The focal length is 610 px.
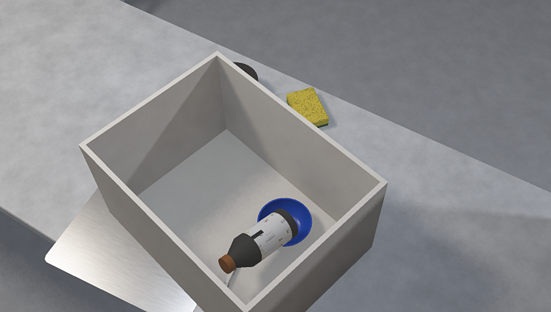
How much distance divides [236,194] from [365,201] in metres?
0.339

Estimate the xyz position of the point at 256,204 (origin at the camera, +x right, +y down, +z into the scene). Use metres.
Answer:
(-0.036, 0.093, 1.176)

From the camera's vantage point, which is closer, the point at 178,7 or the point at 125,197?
the point at 125,197

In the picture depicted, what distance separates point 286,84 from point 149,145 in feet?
1.228

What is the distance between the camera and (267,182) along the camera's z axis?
3.954 ft

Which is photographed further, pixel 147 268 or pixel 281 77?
pixel 281 77

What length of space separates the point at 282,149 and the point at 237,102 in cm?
12.6

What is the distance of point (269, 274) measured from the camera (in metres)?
1.092

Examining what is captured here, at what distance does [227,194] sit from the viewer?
1190 mm

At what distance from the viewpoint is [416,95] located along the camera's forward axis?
7.026 ft

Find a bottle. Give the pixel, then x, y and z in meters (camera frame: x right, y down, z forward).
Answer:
(259, 241), at (-0.027, 0.143, 1.026)

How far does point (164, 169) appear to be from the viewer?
1.207 m

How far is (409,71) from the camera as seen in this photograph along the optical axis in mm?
2209

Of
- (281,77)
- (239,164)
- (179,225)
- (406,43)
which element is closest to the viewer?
(179,225)

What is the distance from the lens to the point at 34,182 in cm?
121.7

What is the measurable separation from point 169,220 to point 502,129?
132.9 centimetres

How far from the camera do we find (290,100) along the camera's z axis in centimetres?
129.9

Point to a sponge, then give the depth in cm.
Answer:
[308,106], 128.9 cm

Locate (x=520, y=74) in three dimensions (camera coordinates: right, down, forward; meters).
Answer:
(0.878, -0.292, 2.193)
